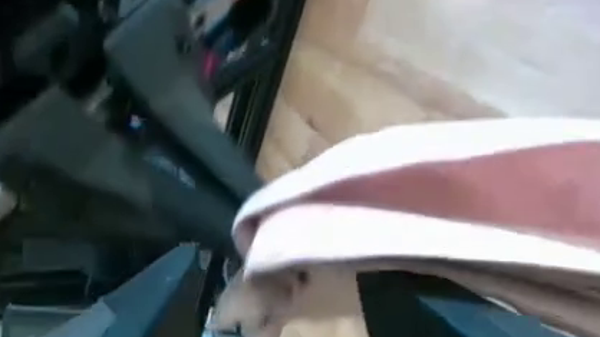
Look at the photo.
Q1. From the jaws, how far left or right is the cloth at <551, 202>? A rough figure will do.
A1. Right by 2 inches

